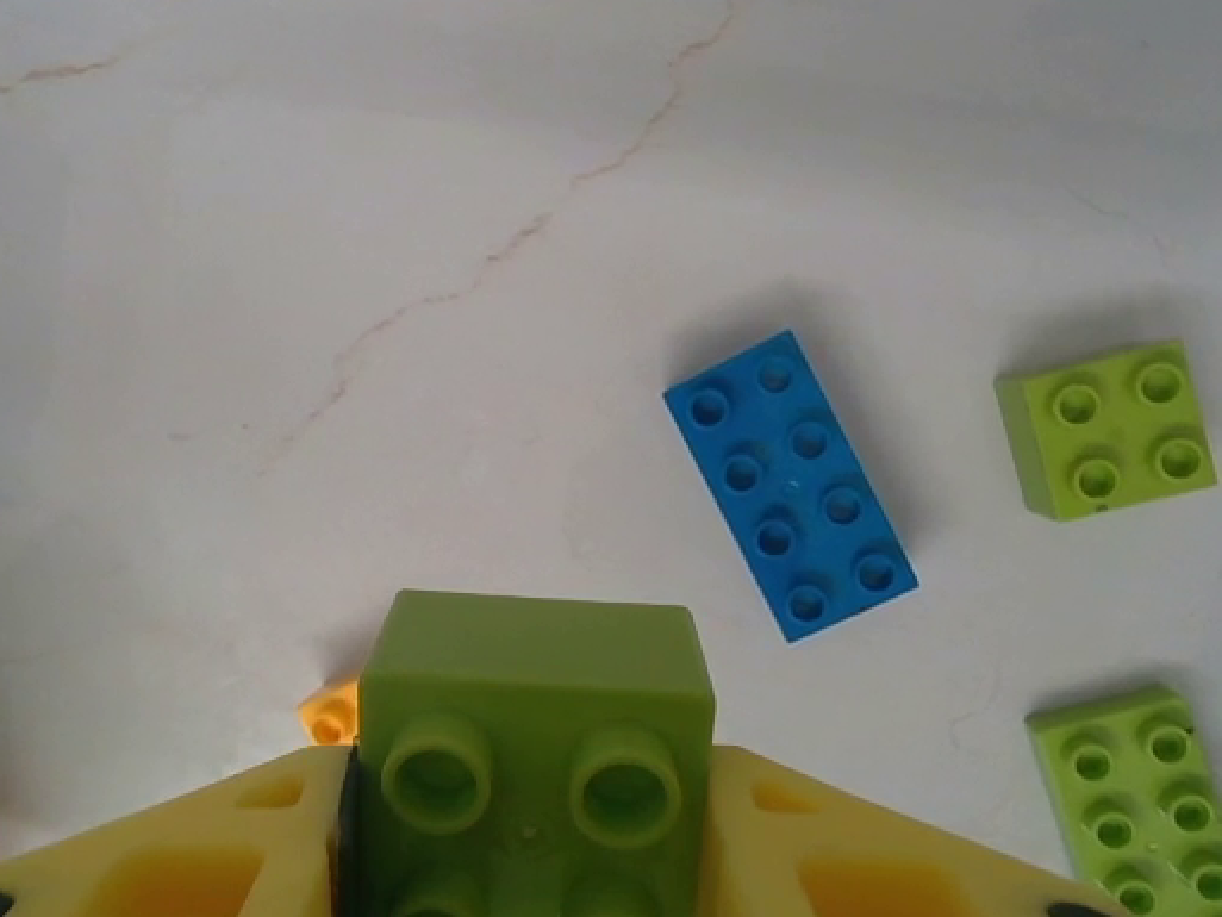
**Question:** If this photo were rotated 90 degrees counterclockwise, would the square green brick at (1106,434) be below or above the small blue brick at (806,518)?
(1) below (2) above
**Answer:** (2) above

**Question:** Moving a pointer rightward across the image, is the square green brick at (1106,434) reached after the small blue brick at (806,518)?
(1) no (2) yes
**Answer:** (2) yes

